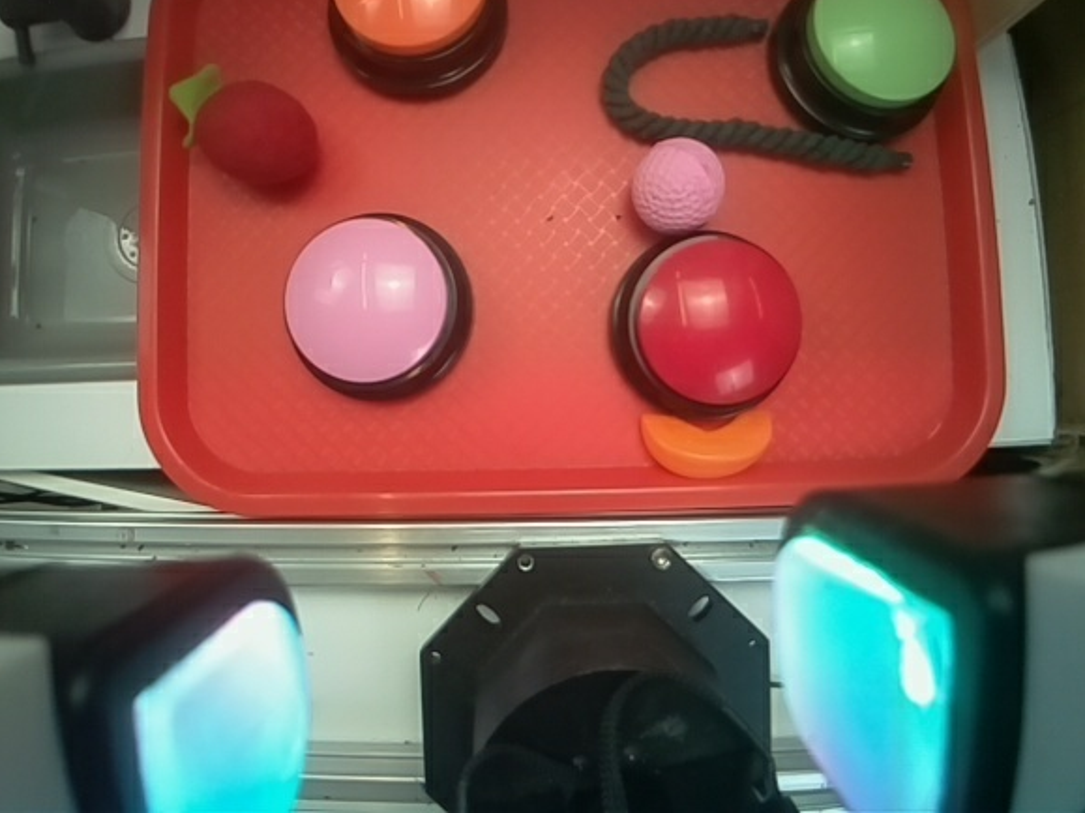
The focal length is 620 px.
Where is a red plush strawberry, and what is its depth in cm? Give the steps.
Pixel: (255, 133)
Edge pixels: (169, 88), (315, 161)
Span in the image = sqrt((315 - 169)^2 + (161 - 88)^2) = 163 px
Real span: about 7.3 cm
Distance = focal length * real span / span in the image = 620 * 7.3 / 163 = 27.8 cm
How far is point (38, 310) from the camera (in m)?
0.293
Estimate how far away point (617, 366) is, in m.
0.291
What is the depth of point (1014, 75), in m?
0.304
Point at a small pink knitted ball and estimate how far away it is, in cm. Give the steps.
Pixel: (679, 186)
Edge pixels: (677, 139), (677, 235)
Span in the image = 235 - 139 = 96 px
Real span: about 4.0 cm
Distance = focal length * real span / span in the image = 620 * 4.0 / 96 = 25.8 cm
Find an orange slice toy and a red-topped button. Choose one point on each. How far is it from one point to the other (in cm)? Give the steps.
Orange slice toy: pixel (709, 444), depth: about 27.8 cm
Red-topped button: pixel (716, 319), depth: about 25.7 cm
Difference across the image: about 5.5 cm
Depth difference = 27.8 - 25.7 = 2.1 cm
Total distance = sqrt(difference across the image^2 + depth difference^2) = sqrt(5.5^2 + 2.1^2) = 5.9 cm
